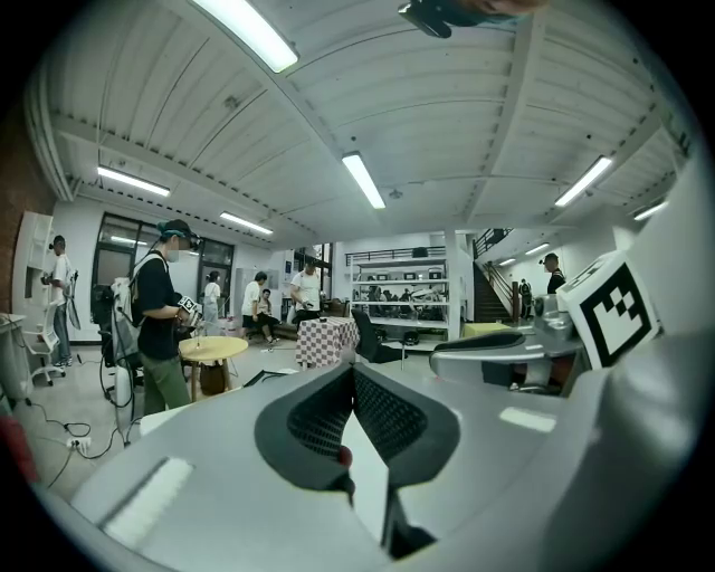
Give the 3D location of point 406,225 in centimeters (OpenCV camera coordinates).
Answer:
(127.7, -140.5, 387.9)

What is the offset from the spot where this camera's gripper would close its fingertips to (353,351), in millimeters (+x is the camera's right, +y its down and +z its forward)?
(-6, 996, 2361)

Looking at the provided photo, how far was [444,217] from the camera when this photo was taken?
344.9 centimetres

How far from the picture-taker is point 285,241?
4955 mm

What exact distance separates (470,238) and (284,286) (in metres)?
7.799

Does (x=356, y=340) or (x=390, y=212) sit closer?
(x=356, y=340)

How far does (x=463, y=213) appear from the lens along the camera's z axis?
10.423ft

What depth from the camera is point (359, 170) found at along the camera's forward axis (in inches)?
66.75

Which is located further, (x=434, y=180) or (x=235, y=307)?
(x=235, y=307)

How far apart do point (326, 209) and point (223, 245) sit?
3251 mm

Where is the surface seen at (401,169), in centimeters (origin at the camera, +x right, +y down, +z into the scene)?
(68.2, -161.0, 207.8)

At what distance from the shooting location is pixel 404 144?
163.3 cm

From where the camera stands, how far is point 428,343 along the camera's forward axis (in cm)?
329.3

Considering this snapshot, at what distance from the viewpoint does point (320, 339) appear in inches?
84.82

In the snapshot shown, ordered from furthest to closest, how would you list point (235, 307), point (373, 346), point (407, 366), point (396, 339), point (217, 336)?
point (235, 307), point (396, 339), point (407, 366), point (373, 346), point (217, 336)

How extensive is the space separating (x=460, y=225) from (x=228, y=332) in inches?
240.88

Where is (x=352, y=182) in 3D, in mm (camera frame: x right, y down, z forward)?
(-13, -1393, 2142)

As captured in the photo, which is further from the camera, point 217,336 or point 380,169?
point 380,169

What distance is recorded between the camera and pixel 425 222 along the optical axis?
3689mm

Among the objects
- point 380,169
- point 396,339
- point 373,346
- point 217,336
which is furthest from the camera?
point 396,339

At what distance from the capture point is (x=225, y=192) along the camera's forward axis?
2208 mm

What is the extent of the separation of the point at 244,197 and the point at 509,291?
26.057 feet

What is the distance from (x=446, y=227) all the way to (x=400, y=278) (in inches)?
63.46

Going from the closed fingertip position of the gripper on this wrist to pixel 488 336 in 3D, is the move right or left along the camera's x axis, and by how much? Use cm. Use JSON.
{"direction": "right", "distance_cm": 13.3}

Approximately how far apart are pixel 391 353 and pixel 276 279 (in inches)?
177.49

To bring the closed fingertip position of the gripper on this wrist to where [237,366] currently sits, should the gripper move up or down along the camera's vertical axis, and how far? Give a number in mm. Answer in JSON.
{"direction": "down", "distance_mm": 1242}

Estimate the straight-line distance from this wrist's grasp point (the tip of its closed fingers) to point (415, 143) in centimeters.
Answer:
237.1
